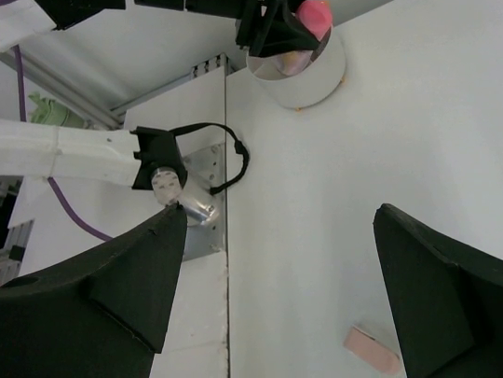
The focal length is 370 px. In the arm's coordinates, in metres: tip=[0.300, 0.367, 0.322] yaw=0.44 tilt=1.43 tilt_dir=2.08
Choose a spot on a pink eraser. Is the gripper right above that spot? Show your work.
Pink eraser: pixel (366, 347)
Going straight down, the gripper lands at: (411, 321)
Error right in the image ≈ -0.046 m
Error up in the image ≈ -0.026 m
Image right, in the arm's axes = (cos(yaw), sin(yaw)) = (cos(0.44), sin(0.44)) = (0.905, 0.426)
Image up, in the arm's axes = (-sin(yaw), cos(yaw)) = (-0.426, 0.905)
Move = error right × image right + error up × image up = -0.046 × (0.905, 0.426) + (-0.026) × (-0.426, 0.905) = (-0.031, -0.043) m
Goal = tip + move = (0.300, 0.367) + (-0.031, -0.043) = (0.269, 0.324) m
Distance to move = √((-0.031)² + (-0.043)²) = 0.053 m
Lined up (within 0.02 m)? 0.053 ≥ 0.02, so no
